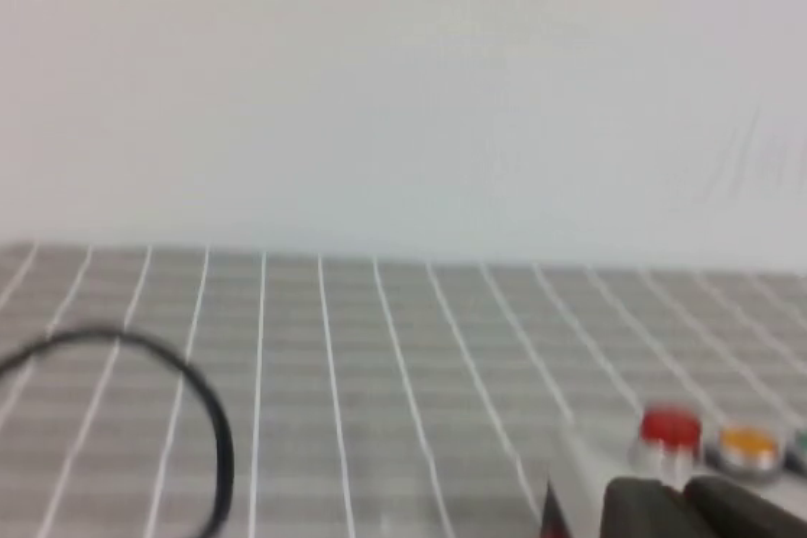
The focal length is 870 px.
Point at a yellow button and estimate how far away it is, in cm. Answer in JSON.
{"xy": [751, 441], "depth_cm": 36.8}
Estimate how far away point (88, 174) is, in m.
0.733
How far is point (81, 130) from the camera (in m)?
0.713
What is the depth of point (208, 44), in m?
0.679
